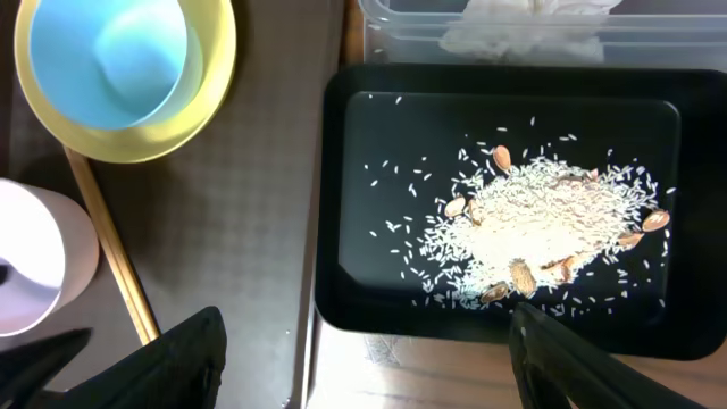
Query: how far left or right do the fingers have to go to be in line with the light blue bowl at x=107, y=43
Result: Left by 21.0 cm.
Query: left or right to line up w/ the black tray at x=644, y=113?
Result: Right.
Query: Compute the distance along the gripper's forward axis from the finger tips to the light blue bowl at x=107, y=43.
Result: ~25.4 cm.
Query: Can you see if the white cup at x=41, y=236 is left of the fingertips? Yes or no?
Result: Yes.
Query: From the wrist camera, does the round yellow plate at x=140, y=143 show up left or right of the gripper?
Result: Left.
Query: What is the projected distance from the fingertips to the round yellow plate at x=140, y=143 along the approach direction?
Result: ~21.9 cm.
Query: If I want the jaws centered on the light blue bowl at x=107, y=43 vertically in the wrist view, how far up or down do I go?
Result: Up by 6.6 cm.
Query: How far is the black tray at x=644, y=113 beyond where the jaws currently end, along the gripper axis?
Result: ~20.3 cm.
